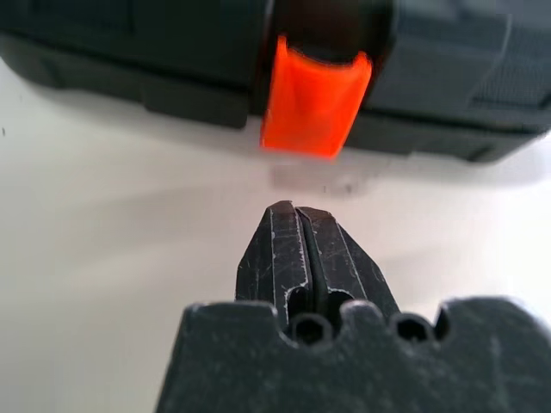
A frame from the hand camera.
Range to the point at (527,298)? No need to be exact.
136 mm
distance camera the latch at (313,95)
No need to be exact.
108 mm
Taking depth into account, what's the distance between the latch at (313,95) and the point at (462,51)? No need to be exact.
49 mm
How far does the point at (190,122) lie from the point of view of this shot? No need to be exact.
140 mm
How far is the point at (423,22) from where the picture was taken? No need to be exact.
103 mm
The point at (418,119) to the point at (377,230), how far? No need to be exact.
46 mm
